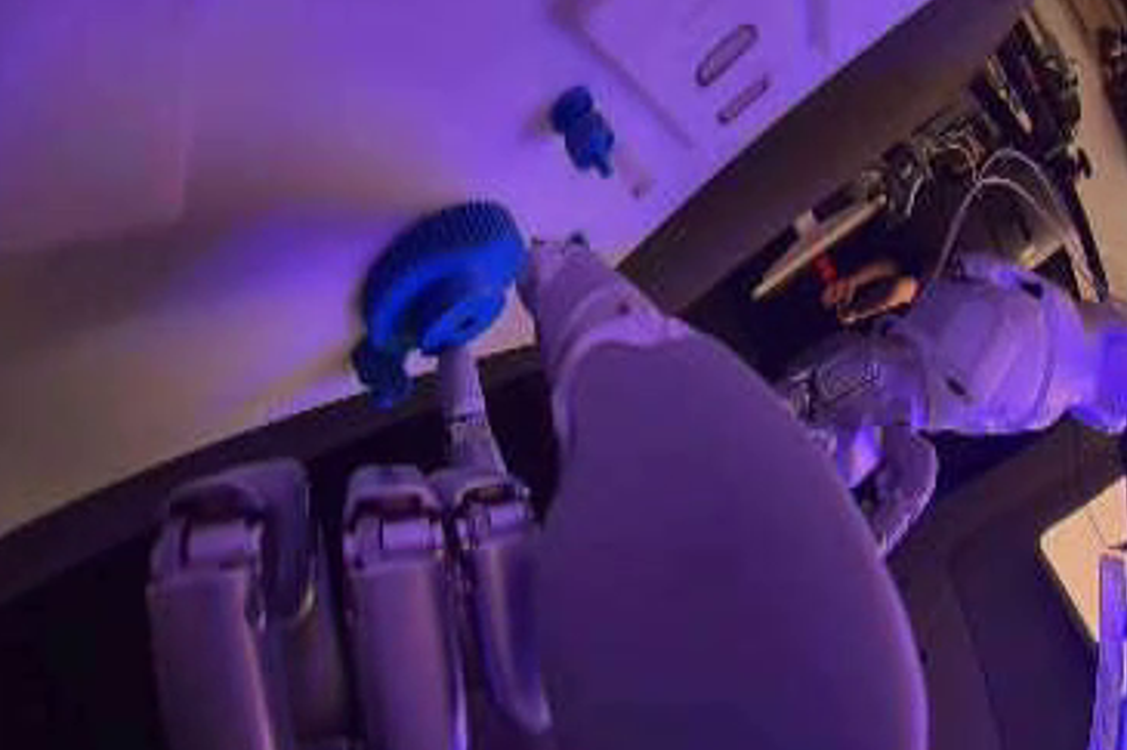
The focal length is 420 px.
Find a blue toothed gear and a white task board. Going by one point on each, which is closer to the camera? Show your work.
Blue toothed gear: at (443, 282), depth ≈ 12.8 cm
White task board: at (313, 29), depth ≈ 4.8 cm
Compare the depths: 4.8 < 12.8
Closer: white task board
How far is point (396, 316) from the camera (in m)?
0.129
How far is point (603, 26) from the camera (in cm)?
7.8
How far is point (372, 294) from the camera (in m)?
0.122
